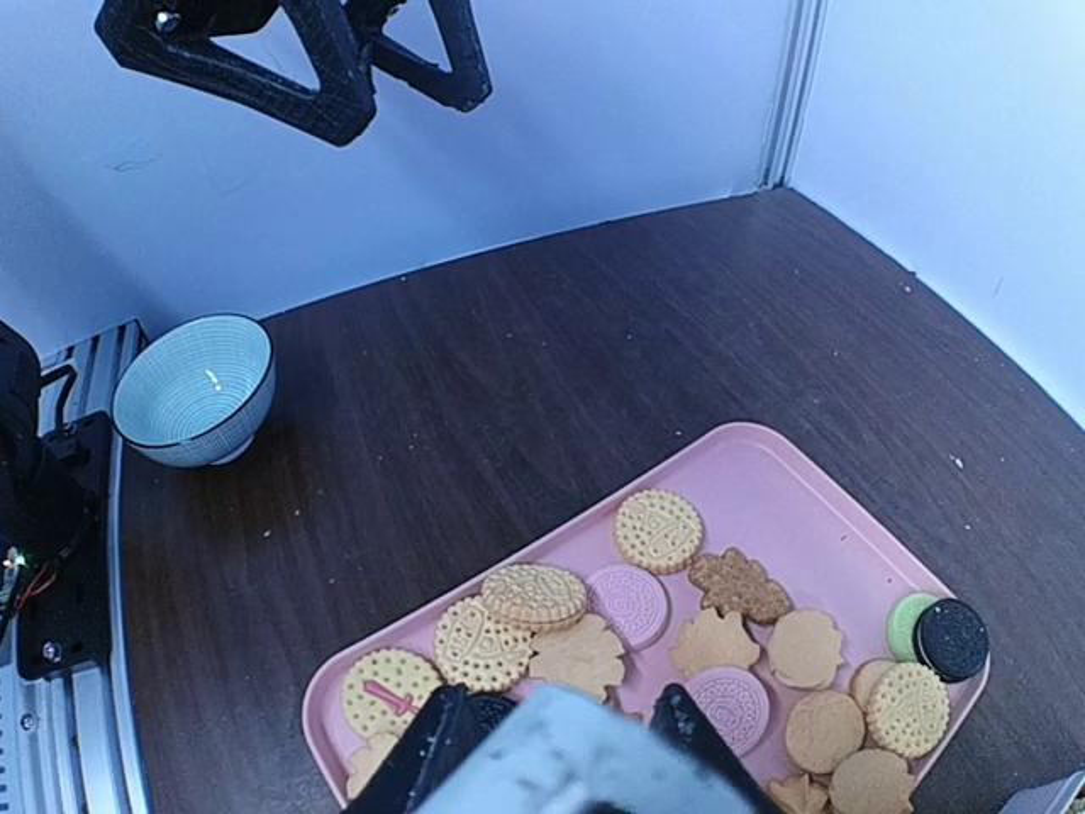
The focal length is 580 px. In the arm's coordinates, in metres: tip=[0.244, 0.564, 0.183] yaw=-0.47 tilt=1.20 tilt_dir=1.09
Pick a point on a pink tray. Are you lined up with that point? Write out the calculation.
Pink tray: at (763, 496)
Where the gripper would land if lowered straight down: (553, 798)
Error right in the image ≈ 0.122 m
Error up in the image ≈ 0.157 m
Image right, in the arm's axes = (cos(yaw), sin(yaw)) = (cos(-0.47), sin(-0.47)) = (0.892, -0.453)
Image up, in the arm's axes = (-sin(yaw), cos(yaw)) = (0.453, 0.892)
Move = error right × image right + error up × image up = 0.122 × (0.892, -0.453) + 0.157 × (0.453, 0.892) = (0.180, 0.085) m
Goal = tip + move = (0.244, 0.564) + (0.180, 0.085) = (0.424, 0.649) m
Length of the move = √(0.180² + 0.085²) = 0.199 m
Lined up (within 0.02 m)? 0.199 ≥ 0.02, so no
